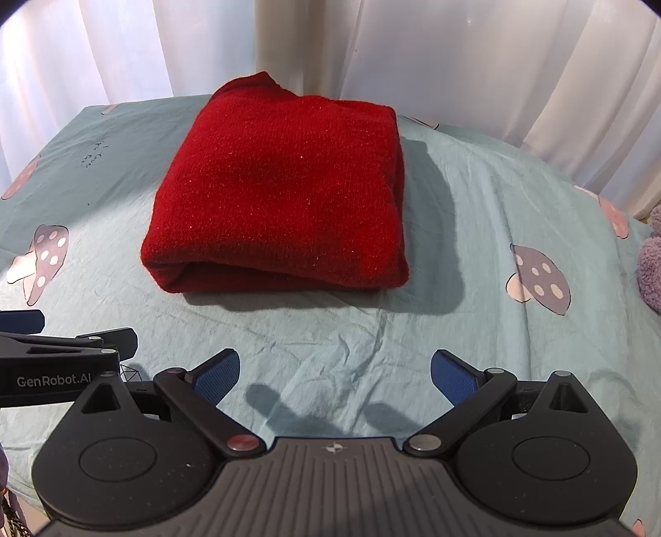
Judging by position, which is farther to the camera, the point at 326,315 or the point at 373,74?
the point at 373,74

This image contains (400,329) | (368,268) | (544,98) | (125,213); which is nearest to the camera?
(368,268)

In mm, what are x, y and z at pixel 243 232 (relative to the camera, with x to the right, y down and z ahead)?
(-60, -32, 195)

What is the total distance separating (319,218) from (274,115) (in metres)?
0.134

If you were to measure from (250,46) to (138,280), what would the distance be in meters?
0.429

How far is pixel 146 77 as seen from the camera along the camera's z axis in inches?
17.32

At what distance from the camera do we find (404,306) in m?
0.248

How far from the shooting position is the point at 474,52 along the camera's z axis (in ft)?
1.170

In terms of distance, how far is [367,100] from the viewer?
481 mm

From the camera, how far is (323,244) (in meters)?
0.204

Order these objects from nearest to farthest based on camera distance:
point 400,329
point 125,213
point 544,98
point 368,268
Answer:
1. point 368,268
2. point 400,329
3. point 125,213
4. point 544,98

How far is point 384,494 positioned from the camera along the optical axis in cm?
4.3

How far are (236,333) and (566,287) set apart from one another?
0.338m

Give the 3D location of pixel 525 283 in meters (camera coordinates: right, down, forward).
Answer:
(0.193, 0.002, 0.269)

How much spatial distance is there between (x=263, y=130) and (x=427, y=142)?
0.256 meters

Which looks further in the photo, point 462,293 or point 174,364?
point 462,293

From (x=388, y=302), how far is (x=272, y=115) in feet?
0.664

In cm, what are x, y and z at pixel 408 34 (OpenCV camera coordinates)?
(11.6, -38.9, 35.9)

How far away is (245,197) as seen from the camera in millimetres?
206

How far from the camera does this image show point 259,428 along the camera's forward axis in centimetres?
19.3

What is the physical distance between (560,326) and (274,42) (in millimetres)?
560

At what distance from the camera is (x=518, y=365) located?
0.223m
